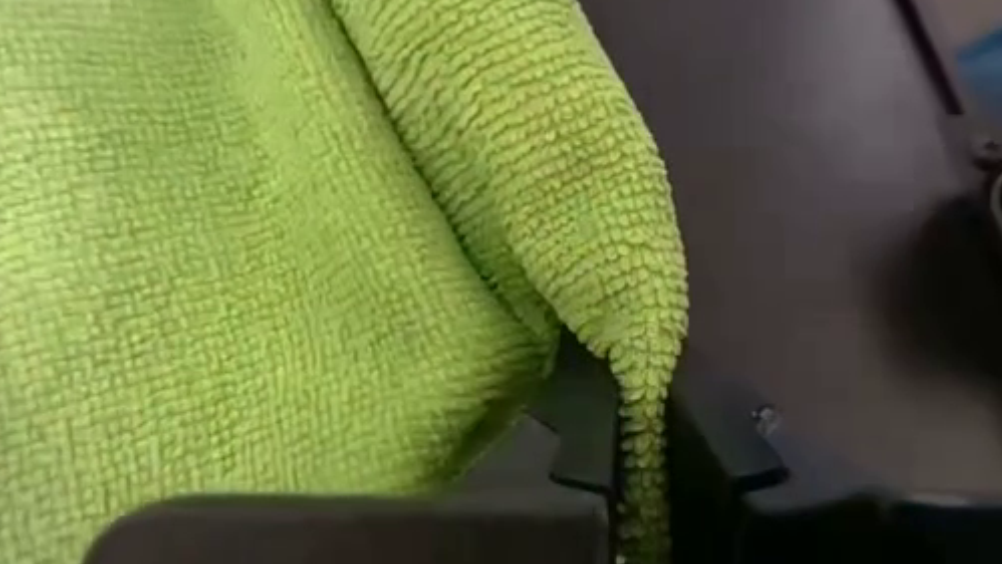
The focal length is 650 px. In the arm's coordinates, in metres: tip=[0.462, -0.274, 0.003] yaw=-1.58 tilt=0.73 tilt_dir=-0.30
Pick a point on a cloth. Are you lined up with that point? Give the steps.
Cloth: pixel (161, 191)
Spot straight below the gripper: (616, 375)
Offset right in the image ≈ -0.078 m
Offset up in the image ≈ 0.027 m
Image right, in the arm's axes = (cos(yaw), sin(yaw)) = (cos(-1.58), sin(-1.58)) = (-0.009, -1.000)
Image up, in the arm's axes = (-sin(yaw), cos(yaw)) = (1.000, -0.009)
Move = offset right × image right + offset up × image up = -0.078 × (-0.009, -1.000) + 0.027 × (1.000, -0.009) = (0.028, 0.078) m
New position = tip + move = (0.462, -0.274) + (0.028, 0.078) = (0.490, -0.196) m
Length of the move = √(0.028² + 0.078²) = 0.083 m
Lined up (within 0.02 m)? 0.083 ≥ 0.02, so no
